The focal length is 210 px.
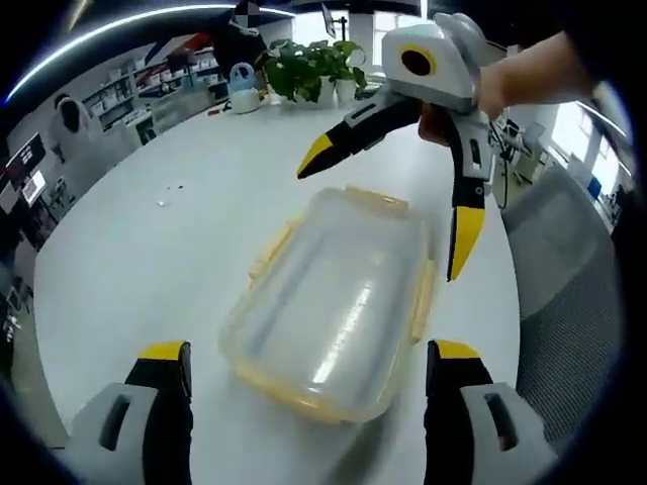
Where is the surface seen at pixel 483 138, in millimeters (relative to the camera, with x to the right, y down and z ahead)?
(126, -80, 110)

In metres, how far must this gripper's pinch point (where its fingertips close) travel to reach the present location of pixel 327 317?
0.07

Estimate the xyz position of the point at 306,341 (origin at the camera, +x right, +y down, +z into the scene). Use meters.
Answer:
(-0.010, 0.085, 0.176)

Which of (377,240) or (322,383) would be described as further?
(377,240)

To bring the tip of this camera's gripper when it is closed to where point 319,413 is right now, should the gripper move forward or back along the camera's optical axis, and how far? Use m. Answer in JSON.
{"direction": "back", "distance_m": 0.037}

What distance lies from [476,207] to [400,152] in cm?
36.4

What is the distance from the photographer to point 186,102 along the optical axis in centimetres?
167.5

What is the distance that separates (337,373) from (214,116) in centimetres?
96.5

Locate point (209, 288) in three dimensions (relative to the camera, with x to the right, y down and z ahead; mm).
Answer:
(-119, 48, 209)

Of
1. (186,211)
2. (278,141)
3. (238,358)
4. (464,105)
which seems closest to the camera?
(464,105)

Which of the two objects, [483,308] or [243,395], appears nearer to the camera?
[243,395]

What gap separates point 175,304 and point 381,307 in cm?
22.1

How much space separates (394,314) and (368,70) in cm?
583.7

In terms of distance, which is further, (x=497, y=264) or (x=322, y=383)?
(x=497, y=264)

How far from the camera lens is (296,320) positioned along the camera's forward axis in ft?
0.62

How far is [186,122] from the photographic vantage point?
2.395 feet

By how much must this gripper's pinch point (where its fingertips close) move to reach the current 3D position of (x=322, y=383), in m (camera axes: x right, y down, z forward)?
(0.006, 0.065, 0.026)

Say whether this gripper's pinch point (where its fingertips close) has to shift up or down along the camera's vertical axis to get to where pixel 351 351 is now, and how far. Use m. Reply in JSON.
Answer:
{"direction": "down", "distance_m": 0.043}

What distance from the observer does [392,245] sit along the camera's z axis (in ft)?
0.81

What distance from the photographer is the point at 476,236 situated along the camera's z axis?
0.11 metres

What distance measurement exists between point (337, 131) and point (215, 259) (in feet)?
0.64

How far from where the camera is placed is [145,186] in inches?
14.65

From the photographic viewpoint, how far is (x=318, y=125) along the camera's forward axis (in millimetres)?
516

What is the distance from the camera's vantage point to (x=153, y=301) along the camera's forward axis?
194 millimetres

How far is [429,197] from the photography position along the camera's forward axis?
1.018 feet

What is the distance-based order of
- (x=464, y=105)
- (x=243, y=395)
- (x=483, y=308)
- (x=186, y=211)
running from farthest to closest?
(x=186, y=211)
(x=483, y=308)
(x=243, y=395)
(x=464, y=105)

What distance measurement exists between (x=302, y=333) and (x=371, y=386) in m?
0.08
